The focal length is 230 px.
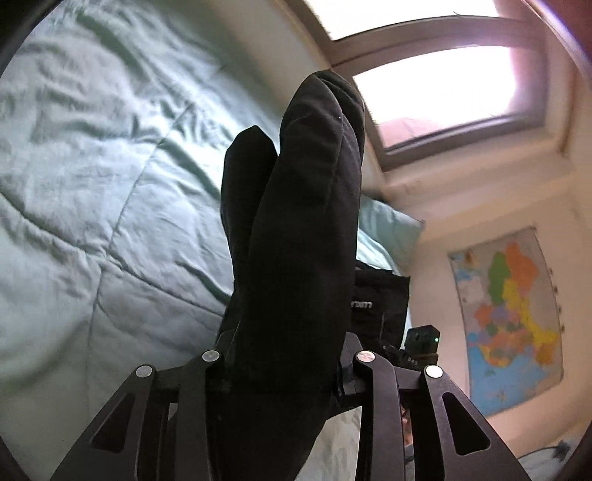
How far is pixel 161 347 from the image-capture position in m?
0.199

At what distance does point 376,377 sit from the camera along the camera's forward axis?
6.4cm

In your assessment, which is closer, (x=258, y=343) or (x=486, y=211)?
(x=258, y=343)

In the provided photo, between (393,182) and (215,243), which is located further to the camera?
(393,182)

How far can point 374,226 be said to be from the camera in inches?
36.42

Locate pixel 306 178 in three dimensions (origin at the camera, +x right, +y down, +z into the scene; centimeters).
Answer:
(0.6, -2.8, 8.6)

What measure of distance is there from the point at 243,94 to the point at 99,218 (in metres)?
0.466

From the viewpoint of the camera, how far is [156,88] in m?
0.243

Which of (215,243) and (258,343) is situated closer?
(258,343)

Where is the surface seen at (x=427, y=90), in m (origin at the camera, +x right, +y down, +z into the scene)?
(0.547, -0.651, 0.638)

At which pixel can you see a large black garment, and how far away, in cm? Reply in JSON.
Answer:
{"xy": [300, 229], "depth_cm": 8.1}

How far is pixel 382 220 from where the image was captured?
0.915 meters

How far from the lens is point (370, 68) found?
0.571 m

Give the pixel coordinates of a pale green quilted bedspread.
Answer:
(93, 185)

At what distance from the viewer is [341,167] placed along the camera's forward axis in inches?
3.75

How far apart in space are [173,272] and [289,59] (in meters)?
0.620

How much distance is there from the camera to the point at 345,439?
0.476 metres

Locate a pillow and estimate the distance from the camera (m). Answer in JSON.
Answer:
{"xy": [389, 229], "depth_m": 0.911}

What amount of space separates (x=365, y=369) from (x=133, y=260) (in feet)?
0.803

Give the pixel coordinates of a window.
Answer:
[437, 93]

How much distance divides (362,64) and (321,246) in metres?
0.823

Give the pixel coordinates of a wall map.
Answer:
(511, 318)
